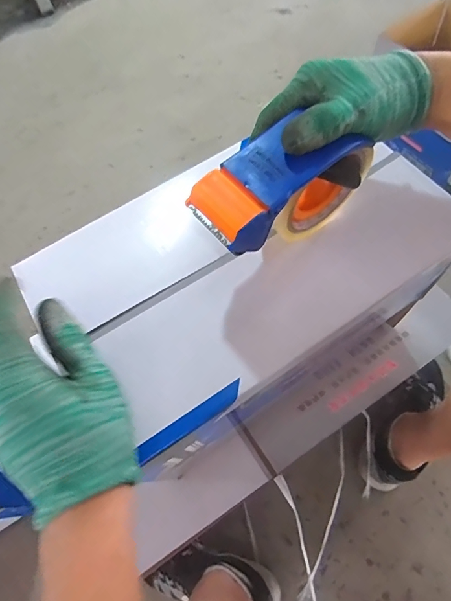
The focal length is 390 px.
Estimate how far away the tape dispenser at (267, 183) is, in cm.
32.6
